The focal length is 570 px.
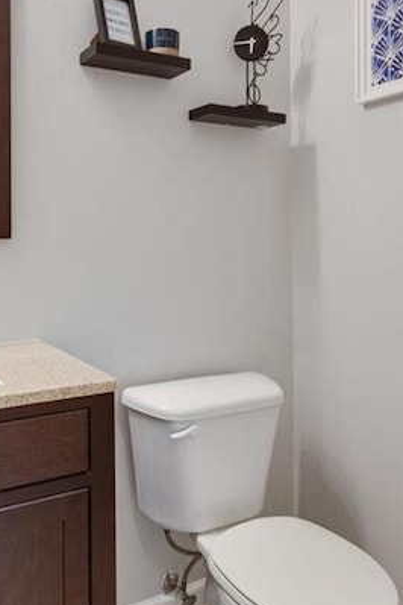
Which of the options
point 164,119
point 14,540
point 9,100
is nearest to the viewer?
point 14,540

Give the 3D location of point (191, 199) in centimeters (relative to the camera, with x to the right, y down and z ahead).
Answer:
(-4, -34, 180)

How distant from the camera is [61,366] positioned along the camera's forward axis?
128 cm

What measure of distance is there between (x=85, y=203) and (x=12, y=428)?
76 cm

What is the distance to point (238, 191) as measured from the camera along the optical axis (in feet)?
6.24

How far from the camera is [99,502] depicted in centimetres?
115

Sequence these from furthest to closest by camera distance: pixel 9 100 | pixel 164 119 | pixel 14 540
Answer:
pixel 164 119 → pixel 9 100 → pixel 14 540

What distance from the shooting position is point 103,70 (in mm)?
1579

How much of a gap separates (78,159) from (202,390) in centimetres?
74

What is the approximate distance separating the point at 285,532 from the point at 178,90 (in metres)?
1.29

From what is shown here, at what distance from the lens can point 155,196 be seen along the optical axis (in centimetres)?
172

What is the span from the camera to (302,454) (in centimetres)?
214

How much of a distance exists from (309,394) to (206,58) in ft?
3.89

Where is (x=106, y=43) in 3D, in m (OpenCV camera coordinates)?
(-0.25, -0.69, 1.45)

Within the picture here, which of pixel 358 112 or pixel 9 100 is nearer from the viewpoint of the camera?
pixel 9 100

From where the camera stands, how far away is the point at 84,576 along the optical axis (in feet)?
3.78

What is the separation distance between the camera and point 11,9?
55.8 inches

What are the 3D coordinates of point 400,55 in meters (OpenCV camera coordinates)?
(0.56, -0.71, 1.62)

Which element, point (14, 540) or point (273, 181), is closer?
point (14, 540)

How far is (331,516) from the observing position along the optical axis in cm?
204

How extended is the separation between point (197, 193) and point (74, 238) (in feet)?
1.45

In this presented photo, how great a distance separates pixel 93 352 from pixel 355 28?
49.7 inches
